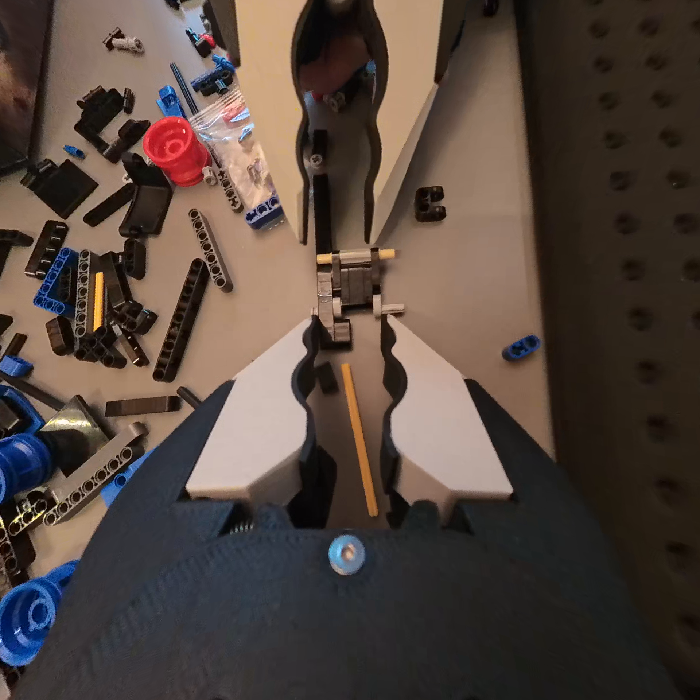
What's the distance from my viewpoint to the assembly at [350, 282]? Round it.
Roughly 0.15 m

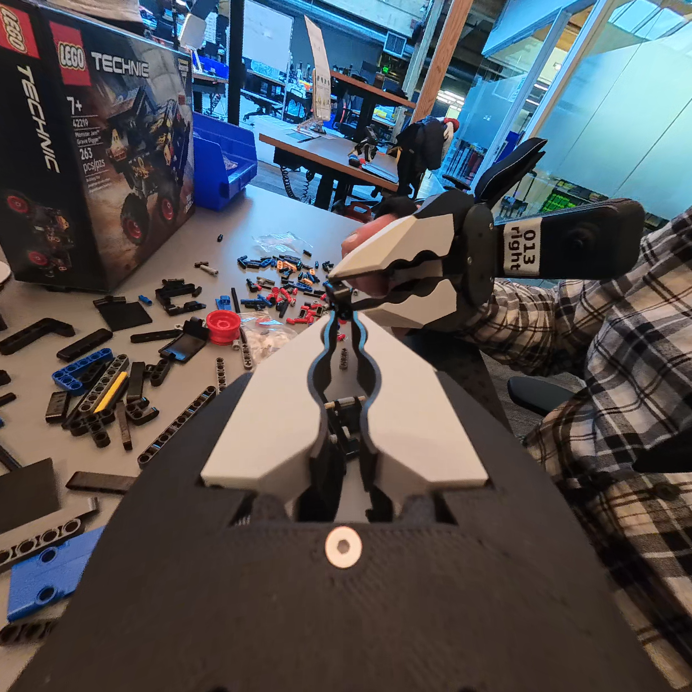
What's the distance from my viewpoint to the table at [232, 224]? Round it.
Roughly 0.48 m

